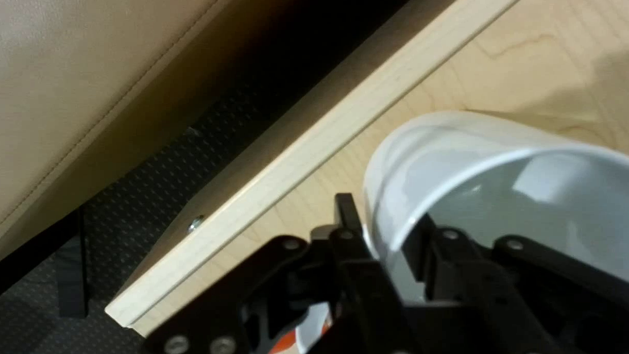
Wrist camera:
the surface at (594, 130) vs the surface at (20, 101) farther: The surface at (20, 101).
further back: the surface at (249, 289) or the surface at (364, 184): The surface at (364, 184).
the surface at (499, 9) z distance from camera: 0.178 m.
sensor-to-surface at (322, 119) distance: 0.191 m.
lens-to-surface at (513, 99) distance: 0.191 m.
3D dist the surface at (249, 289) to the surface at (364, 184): 0.110 m.
